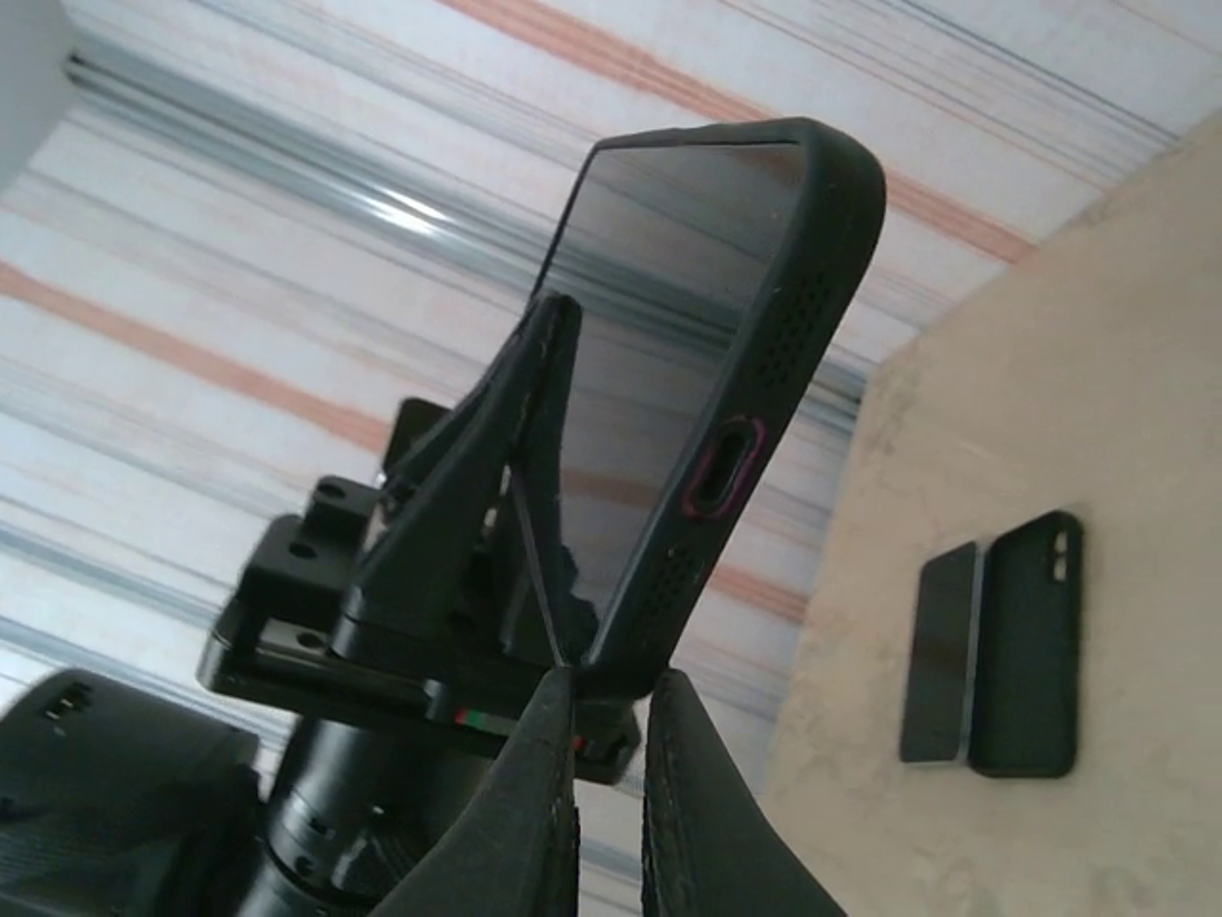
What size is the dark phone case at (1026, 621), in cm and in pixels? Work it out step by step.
True size: about 15.0 cm
Edge pixels: (1022, 777), (1029, 521)
Apparent size = sqrt((1029 - 1022)^2 + (777 - 521)^2) = 256 px
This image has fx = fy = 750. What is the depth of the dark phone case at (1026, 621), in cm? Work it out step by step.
Depth = focal length * true size / apparent size = 750 * 15.0 / 256 = 43.9 cm
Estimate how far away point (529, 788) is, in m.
0.069
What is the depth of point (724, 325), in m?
0.083
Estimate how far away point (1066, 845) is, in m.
0.354
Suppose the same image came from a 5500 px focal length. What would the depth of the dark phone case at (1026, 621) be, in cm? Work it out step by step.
Depth = focal length * true size / apparent size = 5500 * 15.0 / 256 = 322.3 cm
